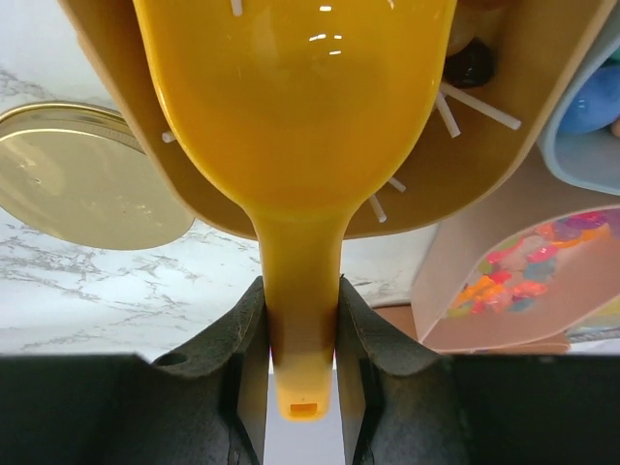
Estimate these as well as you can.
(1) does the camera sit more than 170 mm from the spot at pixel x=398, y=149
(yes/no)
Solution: No.
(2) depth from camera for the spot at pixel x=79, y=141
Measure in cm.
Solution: From the lens, the spot at pixel x=79, y=141 is about 13.4 cm away.
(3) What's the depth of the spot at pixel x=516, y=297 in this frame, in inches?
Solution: The estimated depth of the spot at pixel x=516, y=297 from the camera is 10.7 in.
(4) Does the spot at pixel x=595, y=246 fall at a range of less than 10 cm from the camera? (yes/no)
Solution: No.
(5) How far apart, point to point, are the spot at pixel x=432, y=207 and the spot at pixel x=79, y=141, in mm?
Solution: Straight-line distance, the spot at pixel x=432, y=207 to the spot at pixel x=79, y=141: 123 mm.
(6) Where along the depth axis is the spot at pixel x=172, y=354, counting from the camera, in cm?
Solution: From the viewpoint of this photo, the spot at pixel x=172, y=354 is 7.6 cm away.
